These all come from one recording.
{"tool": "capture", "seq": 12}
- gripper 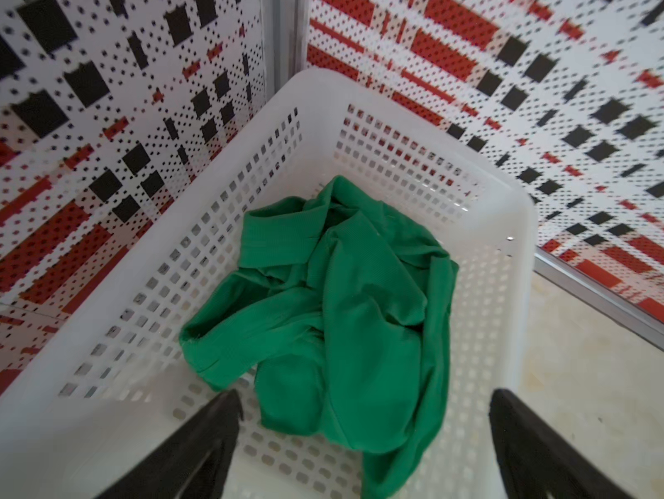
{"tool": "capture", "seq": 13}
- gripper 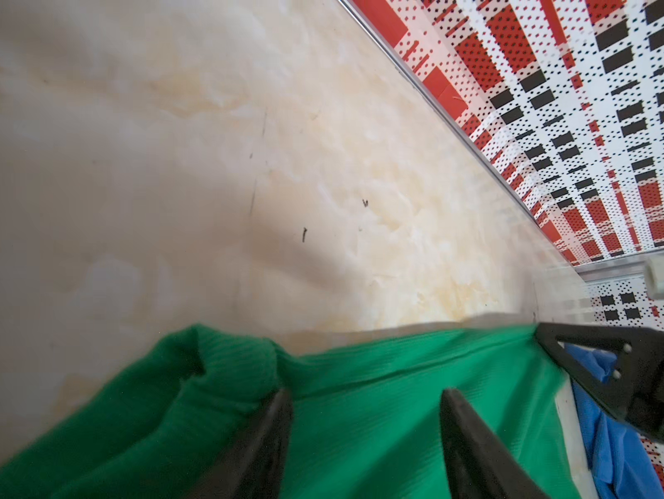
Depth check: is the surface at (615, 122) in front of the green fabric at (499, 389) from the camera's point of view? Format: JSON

{"result": false}

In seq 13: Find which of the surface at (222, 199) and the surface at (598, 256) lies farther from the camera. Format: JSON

{"result": "surface at (598, 256)"}

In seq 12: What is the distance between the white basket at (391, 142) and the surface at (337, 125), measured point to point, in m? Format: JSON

{"result_m": 0.059}

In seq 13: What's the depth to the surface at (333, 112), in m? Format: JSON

{"result_m": 0.164}

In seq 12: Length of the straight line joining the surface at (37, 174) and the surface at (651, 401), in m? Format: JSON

{"result_m": 0.644}

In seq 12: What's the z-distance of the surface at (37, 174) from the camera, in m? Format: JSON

{"result_m": 0.195}

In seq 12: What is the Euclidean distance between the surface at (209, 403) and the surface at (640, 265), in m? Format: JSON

{"result_m": 0.544}

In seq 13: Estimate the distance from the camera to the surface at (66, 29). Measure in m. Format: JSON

{"result_m": 0.094}

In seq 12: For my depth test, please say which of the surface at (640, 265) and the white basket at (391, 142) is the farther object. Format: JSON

{"result": "surface at (640, 265)"}

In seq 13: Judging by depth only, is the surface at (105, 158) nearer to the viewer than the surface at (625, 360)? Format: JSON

{"result": true}

